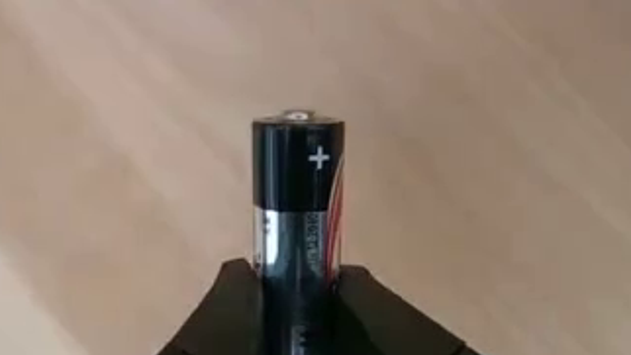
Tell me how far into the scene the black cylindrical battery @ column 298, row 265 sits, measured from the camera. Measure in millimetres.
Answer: approximately 92 millimetres
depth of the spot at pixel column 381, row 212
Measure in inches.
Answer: approximately 6.1 inches
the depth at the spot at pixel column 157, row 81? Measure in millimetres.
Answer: approximately 160 millimetres
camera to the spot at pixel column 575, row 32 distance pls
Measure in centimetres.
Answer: approximately 14.4 centimetres
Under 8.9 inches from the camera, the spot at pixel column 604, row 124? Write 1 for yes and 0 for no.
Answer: 1
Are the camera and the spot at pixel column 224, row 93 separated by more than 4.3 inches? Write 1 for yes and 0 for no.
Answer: 1
